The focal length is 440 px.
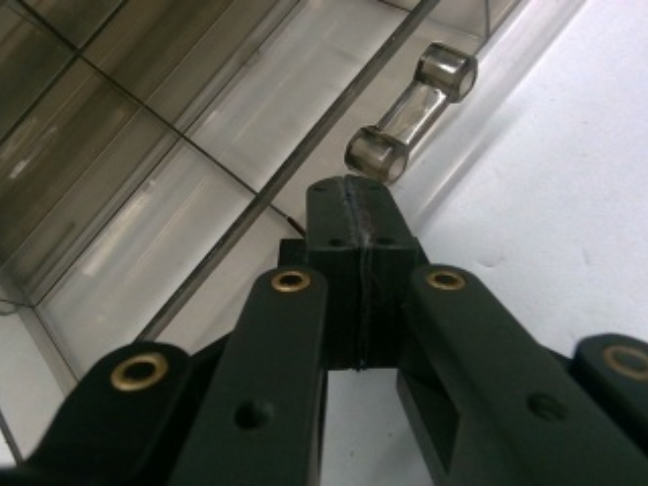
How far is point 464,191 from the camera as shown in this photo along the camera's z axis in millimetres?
105

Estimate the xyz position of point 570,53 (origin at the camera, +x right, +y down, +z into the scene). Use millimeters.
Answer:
(60, -47, 108)

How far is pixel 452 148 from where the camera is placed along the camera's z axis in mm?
110

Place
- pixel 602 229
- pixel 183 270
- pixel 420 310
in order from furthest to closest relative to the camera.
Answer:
pixel 183 270 > pixel 602 229 > pixel 420 310

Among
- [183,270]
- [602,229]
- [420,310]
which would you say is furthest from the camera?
[183,270]

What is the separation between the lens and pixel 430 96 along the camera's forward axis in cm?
9.5

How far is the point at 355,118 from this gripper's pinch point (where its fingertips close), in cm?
3.4

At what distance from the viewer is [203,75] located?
0.499 ft

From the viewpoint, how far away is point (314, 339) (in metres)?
0.06

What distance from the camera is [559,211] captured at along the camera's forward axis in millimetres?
95

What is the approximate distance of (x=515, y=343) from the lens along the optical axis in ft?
0.20

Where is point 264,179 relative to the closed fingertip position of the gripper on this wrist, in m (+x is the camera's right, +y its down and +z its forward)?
(-0.021, -0.014, 0.021)

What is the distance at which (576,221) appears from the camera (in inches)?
3.67

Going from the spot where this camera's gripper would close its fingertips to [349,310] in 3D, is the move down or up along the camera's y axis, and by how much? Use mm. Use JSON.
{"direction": "down", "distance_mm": 17}

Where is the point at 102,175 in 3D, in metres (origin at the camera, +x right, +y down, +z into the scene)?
(-0.075, -0.023, 0.148)

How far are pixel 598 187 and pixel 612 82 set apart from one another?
0.090ft

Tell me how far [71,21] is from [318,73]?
70 millimetres

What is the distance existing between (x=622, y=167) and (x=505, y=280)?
0.04 m

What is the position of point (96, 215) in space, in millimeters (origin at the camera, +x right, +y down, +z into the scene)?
(-78, -9, 150)

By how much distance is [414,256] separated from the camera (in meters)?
0.08

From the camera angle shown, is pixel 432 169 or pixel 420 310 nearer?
pixel 420 310

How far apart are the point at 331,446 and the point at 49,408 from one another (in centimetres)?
8.8

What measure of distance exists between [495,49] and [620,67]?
30 millimetres

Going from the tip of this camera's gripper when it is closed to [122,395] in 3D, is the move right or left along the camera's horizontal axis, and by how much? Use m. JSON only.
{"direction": "left", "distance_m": 0.030}

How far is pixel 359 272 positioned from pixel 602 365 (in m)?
0.04

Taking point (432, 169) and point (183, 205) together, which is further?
point (183, 205)
